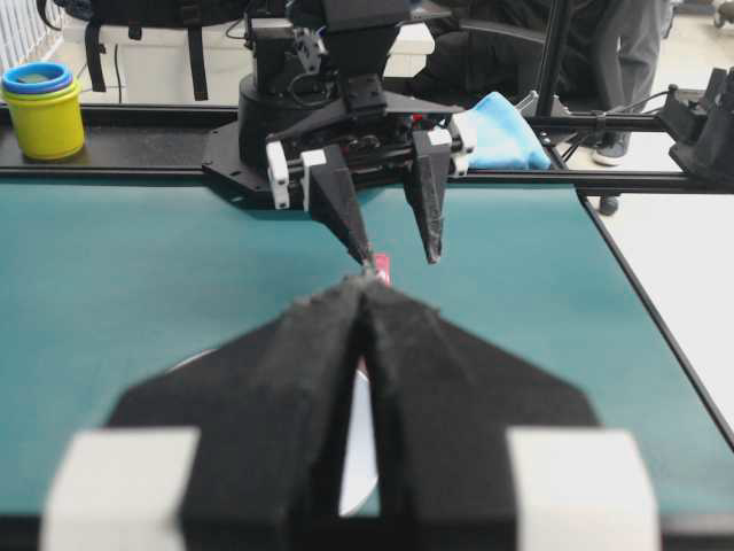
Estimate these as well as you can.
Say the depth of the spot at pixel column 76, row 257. It's roughly 23 in from the lens.
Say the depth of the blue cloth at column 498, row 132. It's roughly 30 in from the lens.
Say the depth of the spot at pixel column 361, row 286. It's roughly 4 in from the lens.
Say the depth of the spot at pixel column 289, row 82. It's roughly 25 in from the lens.
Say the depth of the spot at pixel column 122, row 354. It's roughly 19 in from the lens.
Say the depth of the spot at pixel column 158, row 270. It's roughly 23 in from the lens.
